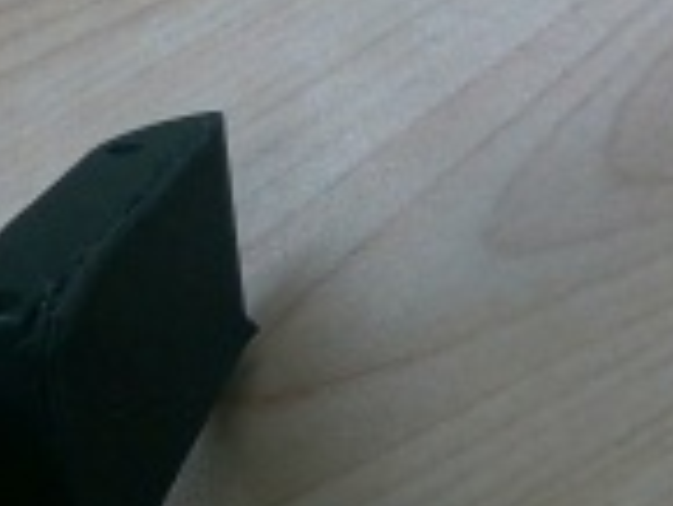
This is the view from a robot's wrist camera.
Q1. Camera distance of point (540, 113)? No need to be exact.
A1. The z-distance from the camera to point (540, 113) is 11 cm.

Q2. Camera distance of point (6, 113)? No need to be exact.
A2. The z-distance from the camera to point (6, 113) is 13 cm.

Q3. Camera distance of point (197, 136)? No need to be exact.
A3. The z-distance from the camera to point (197, 136) is 9 cm.

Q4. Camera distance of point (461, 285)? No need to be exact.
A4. The z-distance from the camera to point (461, 285) is 11 cm.

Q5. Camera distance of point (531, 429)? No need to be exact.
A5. The z-distance from the camera to point (531, 429) is 10 cm.

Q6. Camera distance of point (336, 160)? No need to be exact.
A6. The z-distance from the camera to point (336, 160) is 12 cm.

